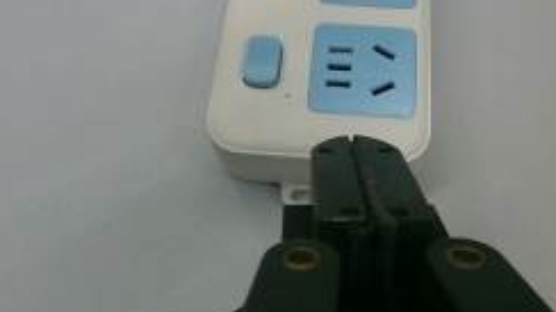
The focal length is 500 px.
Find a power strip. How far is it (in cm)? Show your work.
Location: (324, 53)
Edge pixels: (224, 36), (429, 36)
Size in pixels = 429 - 224 = 205 px
Real size ≈ 7.0 cm
Distance from the camera = focal length · real size / size in pixels = 500 · 7.0 / 205 = 17.1 cm
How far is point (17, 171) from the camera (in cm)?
18.2
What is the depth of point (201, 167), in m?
0.182
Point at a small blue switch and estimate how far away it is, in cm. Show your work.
Location: (263, 48)
Edge pixels: (244, 62), (281, 62)
Size in pixels = 281 - 244 = 37 px
Real size ≈ 1.2 cm
Distance from the camera = focal length · real size / size in pixels = 500 · 1.2 / 37 = 16.2 cm
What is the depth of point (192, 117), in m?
0.190
